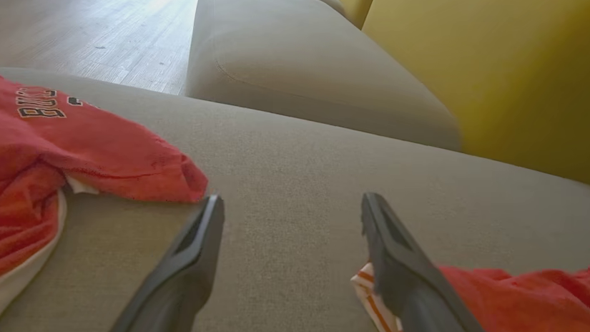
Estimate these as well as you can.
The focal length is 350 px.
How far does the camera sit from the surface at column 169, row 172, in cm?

About 23.3 cm.

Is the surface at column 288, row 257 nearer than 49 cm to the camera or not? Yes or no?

Yes.

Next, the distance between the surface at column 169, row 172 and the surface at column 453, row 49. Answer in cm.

About 87.6 cm.

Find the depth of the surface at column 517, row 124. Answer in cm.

About 70.2 cm.

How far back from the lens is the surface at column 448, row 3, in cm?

About 97.0 cm.

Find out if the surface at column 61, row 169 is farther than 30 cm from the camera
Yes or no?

No.

